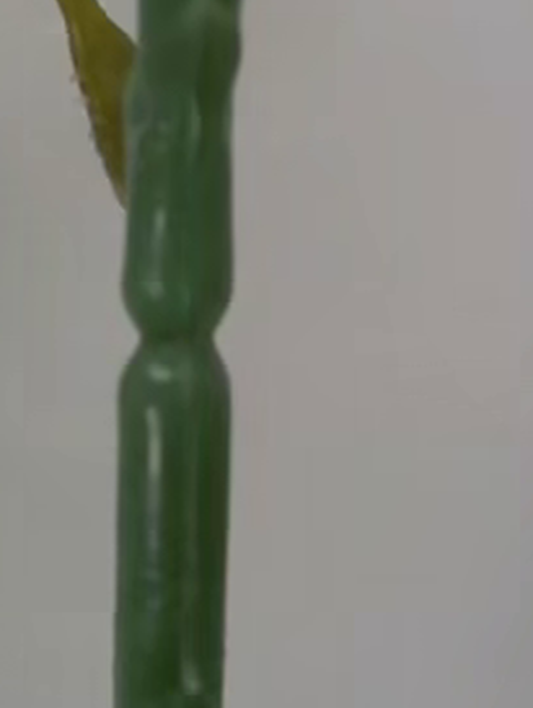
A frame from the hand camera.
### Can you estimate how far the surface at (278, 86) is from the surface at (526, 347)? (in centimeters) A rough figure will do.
10 cm.

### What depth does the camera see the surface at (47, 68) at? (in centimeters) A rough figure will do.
32 cm.

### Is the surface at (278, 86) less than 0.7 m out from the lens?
Yes.

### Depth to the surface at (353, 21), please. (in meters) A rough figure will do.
0.29 m.

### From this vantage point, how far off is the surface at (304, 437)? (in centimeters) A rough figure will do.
29 cm.

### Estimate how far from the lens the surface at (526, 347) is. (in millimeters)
273 mm.

